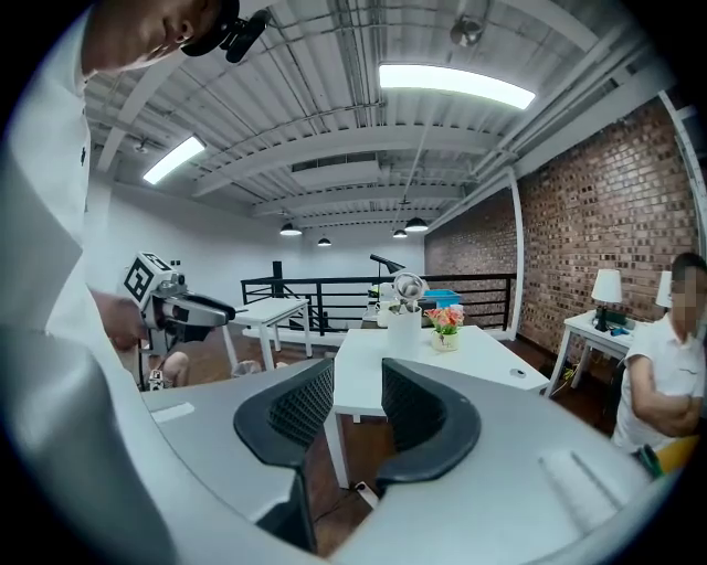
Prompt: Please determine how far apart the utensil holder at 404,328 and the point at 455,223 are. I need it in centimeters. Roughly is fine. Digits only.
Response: 464

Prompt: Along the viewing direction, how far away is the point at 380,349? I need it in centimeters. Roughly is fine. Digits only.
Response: 76

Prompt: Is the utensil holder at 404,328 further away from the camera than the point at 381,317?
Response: no

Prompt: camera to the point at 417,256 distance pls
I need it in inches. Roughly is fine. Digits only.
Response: 236

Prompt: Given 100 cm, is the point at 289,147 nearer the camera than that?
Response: no

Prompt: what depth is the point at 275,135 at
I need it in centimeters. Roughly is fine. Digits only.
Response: 183

